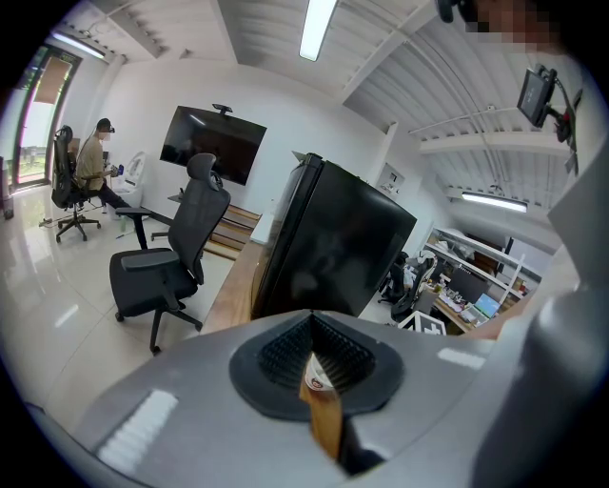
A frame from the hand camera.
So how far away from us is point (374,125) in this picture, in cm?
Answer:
The camera sees point (374,125) at a depth of 179.8 centimeters.
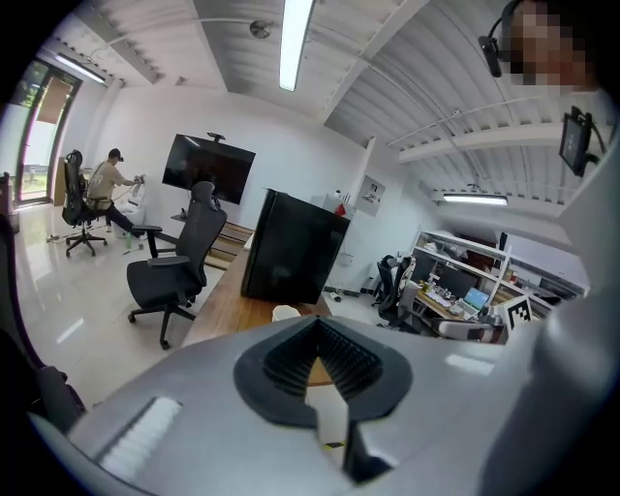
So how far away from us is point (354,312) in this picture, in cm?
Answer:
The camera sees point (354,312) at a depth of 217.3 centimeters.
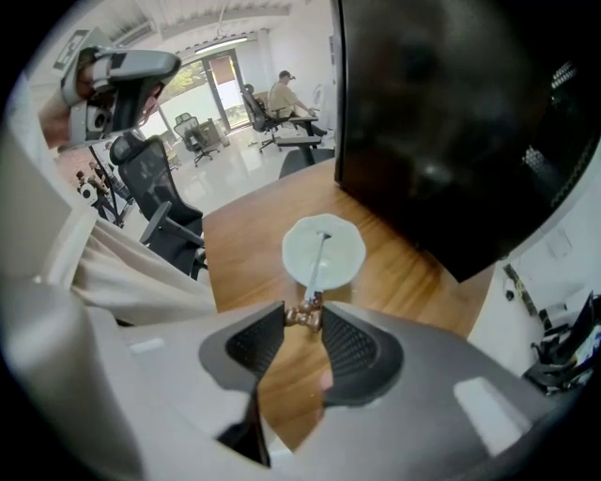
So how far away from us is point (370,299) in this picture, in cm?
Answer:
The camera sees point (370,299) at a depth of 20.5 centimeters.
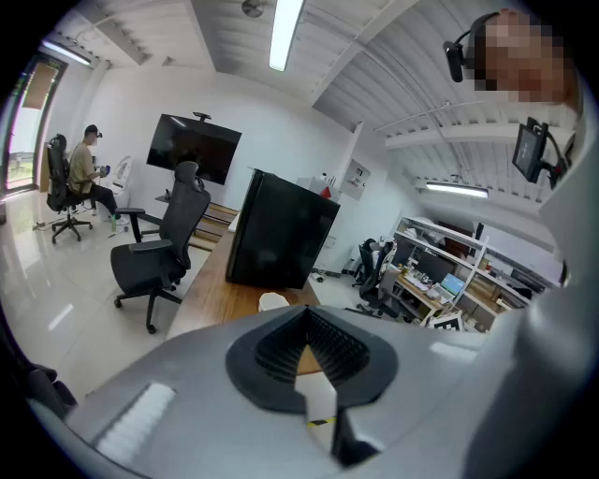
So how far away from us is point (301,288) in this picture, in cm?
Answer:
The camera sees point (301,288) at a depth of 69.6 centimeters.
